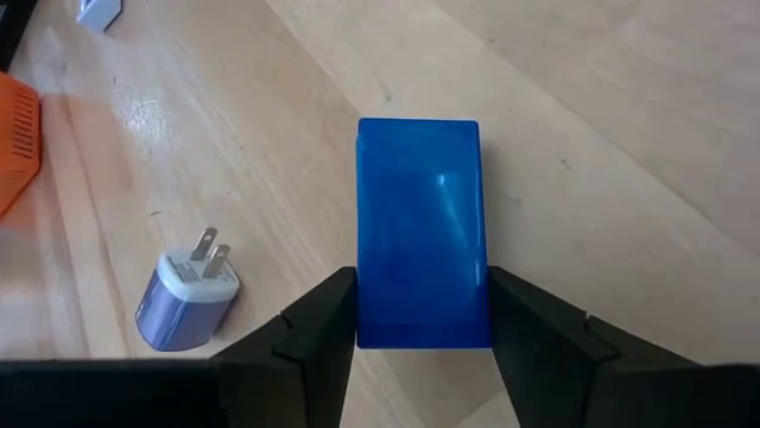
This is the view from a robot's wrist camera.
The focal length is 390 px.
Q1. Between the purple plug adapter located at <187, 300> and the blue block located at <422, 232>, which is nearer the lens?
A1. the blue block

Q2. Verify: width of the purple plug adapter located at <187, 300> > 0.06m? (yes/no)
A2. No.

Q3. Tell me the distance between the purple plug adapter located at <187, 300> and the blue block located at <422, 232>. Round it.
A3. approx 11cm

